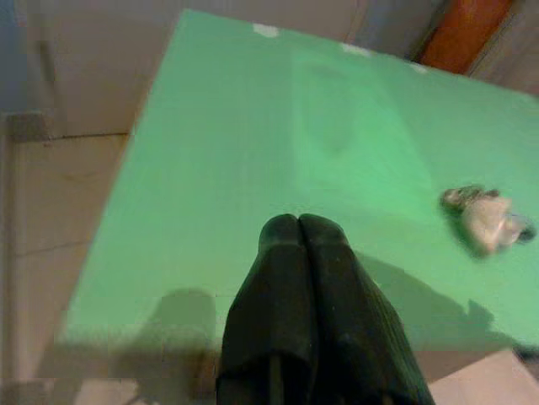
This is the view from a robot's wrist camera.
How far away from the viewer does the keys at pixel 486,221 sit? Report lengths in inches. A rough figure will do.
10in
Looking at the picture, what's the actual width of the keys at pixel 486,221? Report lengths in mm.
58mm
